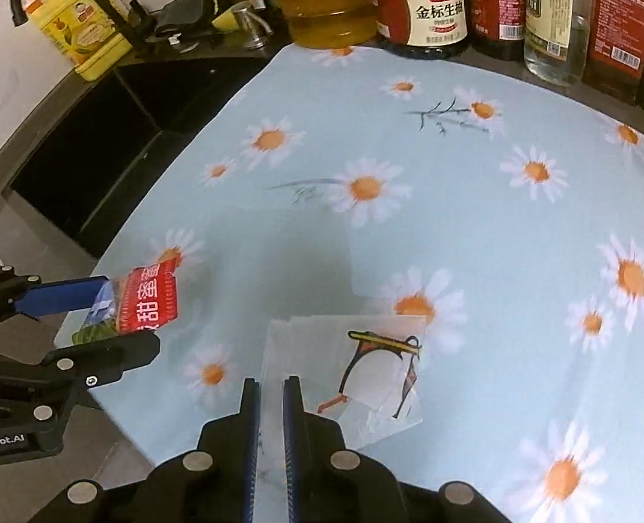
camera-nearest of the spot at pixel (x=51, y=112) and the spot at pixel (x=483, y=118): spot at pixel (x=483, y=118)
the spot at pixel (x=201, y=399) camera depth (cm): 21.0
the spot at pixel (x=17, y=58)/the spot at pixel (x=548, y=334) farther from lens: spot at pixel (x=17, y=58)
the spot at pixel (x=90, y=502) observed depth (cm): 5.0
